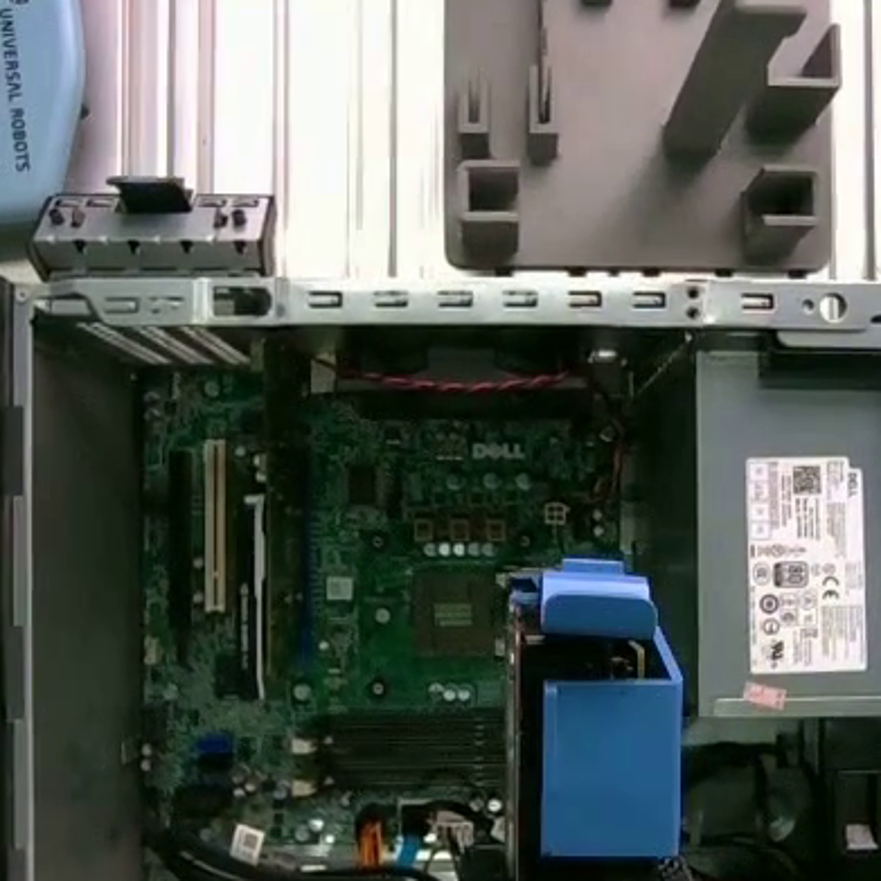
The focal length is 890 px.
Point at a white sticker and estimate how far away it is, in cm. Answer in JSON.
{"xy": [805, 501], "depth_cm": 32.1}
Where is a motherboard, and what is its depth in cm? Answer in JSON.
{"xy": [334, 535], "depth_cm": 45.5}
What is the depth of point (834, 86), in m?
0.44
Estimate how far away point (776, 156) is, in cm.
47.5
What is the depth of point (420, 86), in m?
0.47
